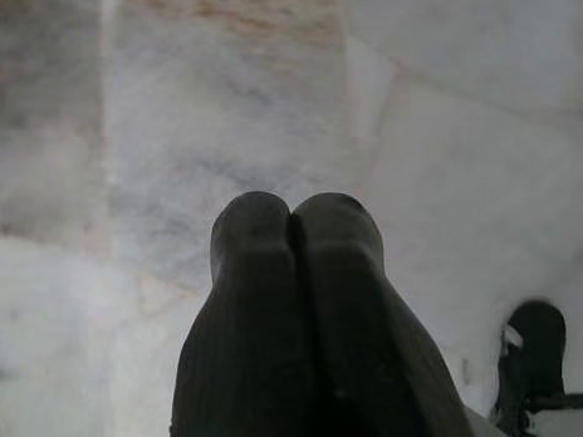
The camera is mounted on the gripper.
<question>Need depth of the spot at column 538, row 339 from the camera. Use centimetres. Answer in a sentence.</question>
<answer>It's roughly 63.7 cm from the lens.</answer>
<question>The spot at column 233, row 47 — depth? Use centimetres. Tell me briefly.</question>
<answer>63.3 cm from the camera.</answer>
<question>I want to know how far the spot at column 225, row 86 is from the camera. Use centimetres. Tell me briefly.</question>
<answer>About 63.2 cm from the camera.</answer>
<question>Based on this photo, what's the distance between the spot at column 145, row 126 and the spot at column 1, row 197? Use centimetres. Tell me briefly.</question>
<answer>approx 20.3 cm</answer>
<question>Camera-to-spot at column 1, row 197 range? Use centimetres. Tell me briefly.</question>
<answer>Approximately 61.5 cm.</answer>
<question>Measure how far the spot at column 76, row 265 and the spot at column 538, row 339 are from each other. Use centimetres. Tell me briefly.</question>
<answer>approx 57.2 cm</answer>
